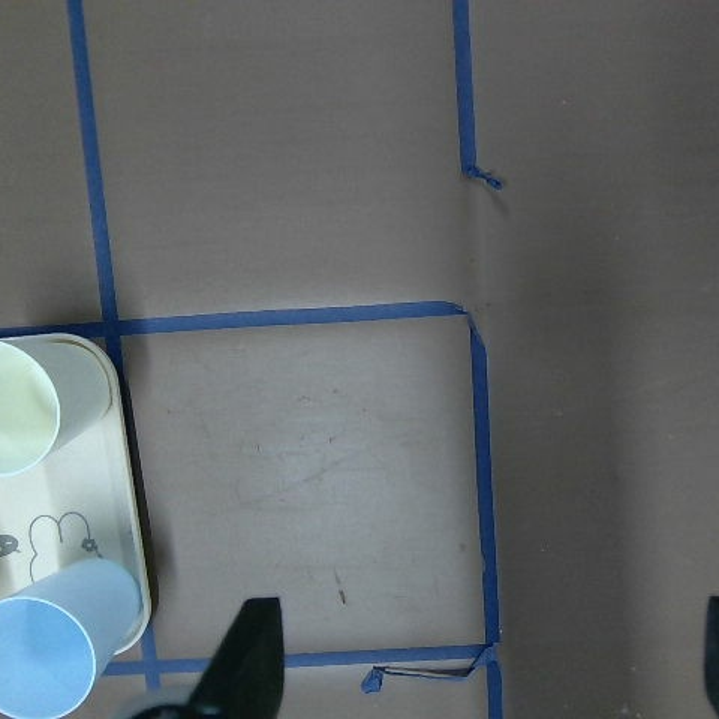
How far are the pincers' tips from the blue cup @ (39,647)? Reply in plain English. Distance from the claw tips to the blue cup @ (39,647) is estimated at 40.8 centimetres.
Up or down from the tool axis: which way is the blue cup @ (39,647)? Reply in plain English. In the gripper's own frame, the vertical direction toward the blue cup @ (39,647) is down.
